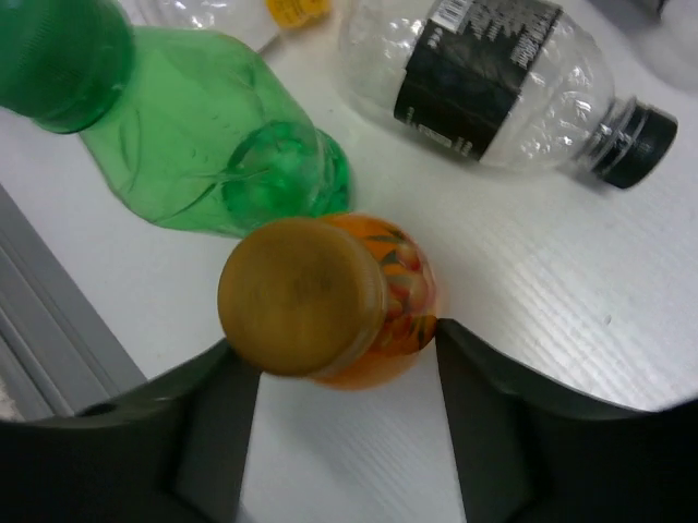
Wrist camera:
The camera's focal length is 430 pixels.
Going by the picture, should the green bottle @ [200, 141] be shifted right or left to make it more off-centre?

Left

From the camera's view, would pushing the orange bottle @ [328, 300] on its left side make it slide toward the green bottle @ [200, 141]?

No

